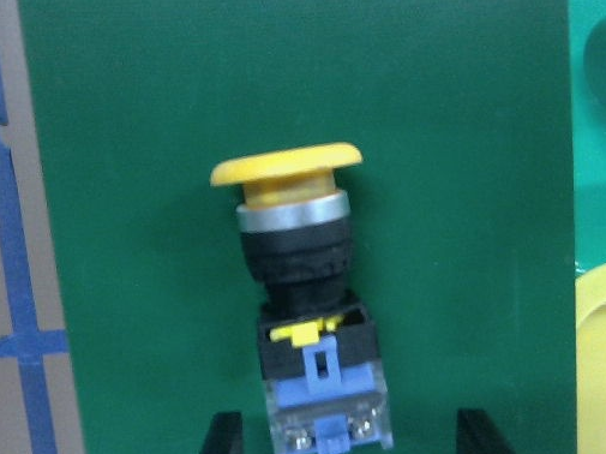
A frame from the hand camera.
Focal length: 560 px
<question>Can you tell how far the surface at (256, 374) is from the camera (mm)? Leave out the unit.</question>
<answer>161</answer>
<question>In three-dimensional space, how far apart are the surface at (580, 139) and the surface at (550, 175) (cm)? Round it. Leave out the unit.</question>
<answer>9</answer>
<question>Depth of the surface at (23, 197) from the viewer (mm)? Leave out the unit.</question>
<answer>220</answer>
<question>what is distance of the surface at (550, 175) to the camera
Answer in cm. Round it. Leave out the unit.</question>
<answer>16</answer>
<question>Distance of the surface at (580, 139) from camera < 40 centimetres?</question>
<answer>Yes.</answer>
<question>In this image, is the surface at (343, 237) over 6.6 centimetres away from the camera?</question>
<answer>Yes.</answer>
